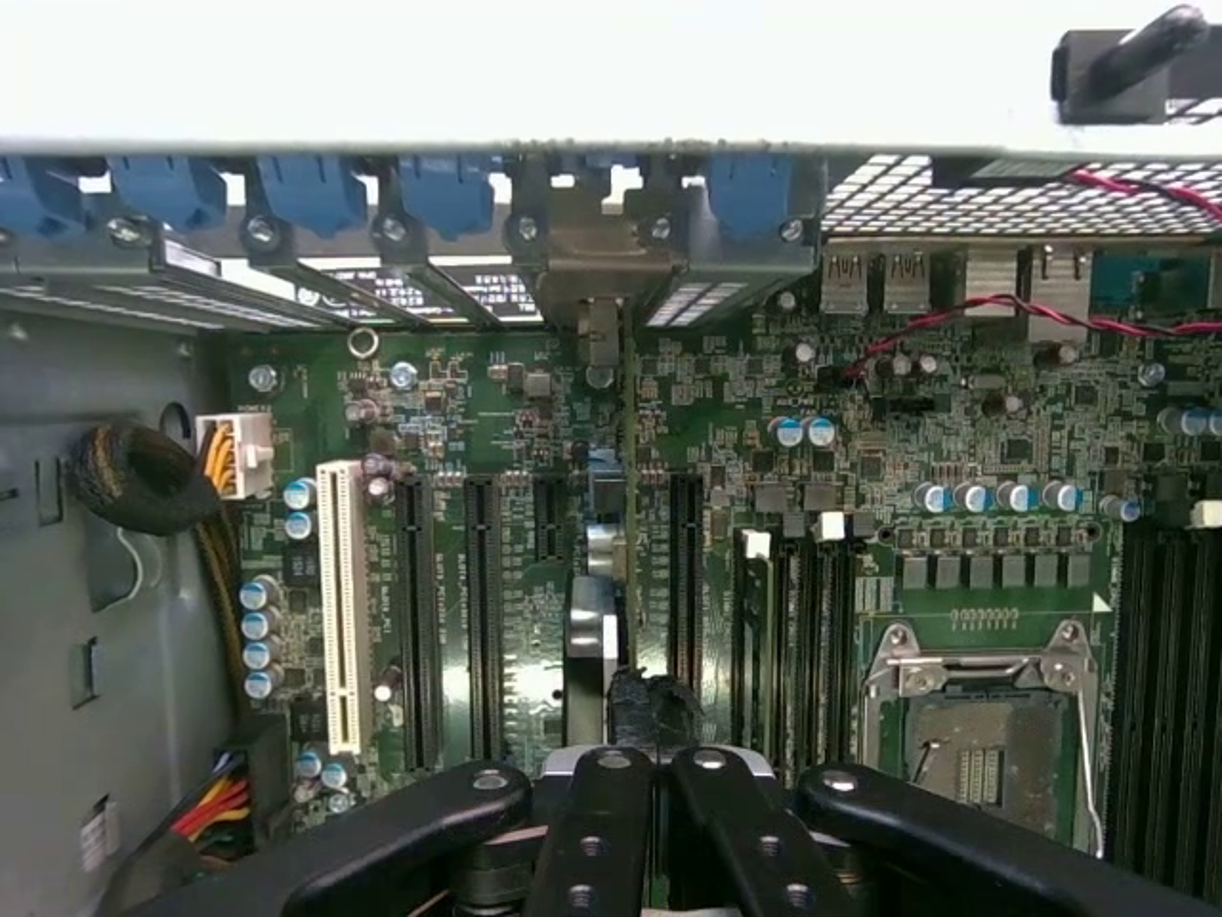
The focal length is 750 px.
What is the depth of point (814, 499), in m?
0.227
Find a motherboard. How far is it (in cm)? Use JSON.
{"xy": [867, 554], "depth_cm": 23.2}
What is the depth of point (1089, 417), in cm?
23.1
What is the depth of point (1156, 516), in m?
0.229
